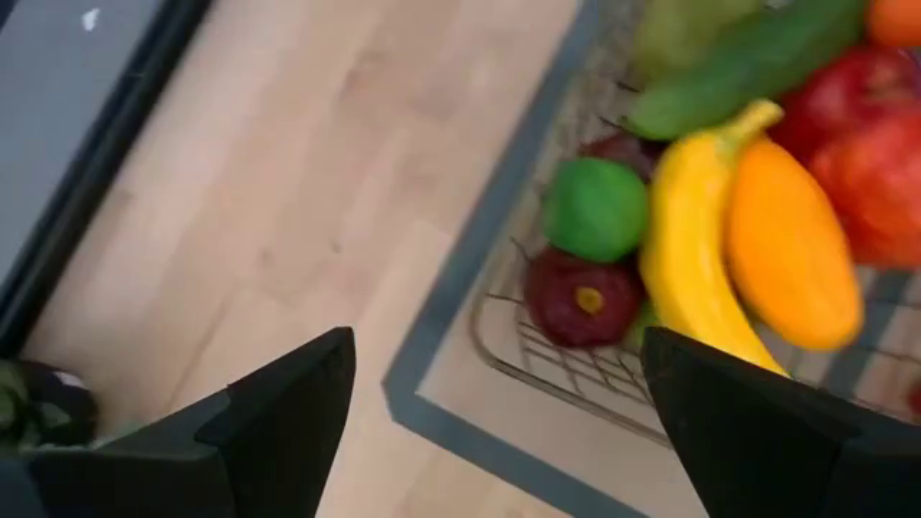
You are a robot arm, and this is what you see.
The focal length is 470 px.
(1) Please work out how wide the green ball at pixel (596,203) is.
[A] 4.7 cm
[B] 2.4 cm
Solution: [A] 4.7 cm
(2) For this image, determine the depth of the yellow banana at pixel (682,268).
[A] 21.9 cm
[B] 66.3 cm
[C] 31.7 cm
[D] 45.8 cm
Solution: [A] 21.9 cm
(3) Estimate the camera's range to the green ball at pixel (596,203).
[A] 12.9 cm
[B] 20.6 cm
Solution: [B] 20.6 cm
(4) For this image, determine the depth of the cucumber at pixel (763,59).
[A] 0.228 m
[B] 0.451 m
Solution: [A] 0.228 m
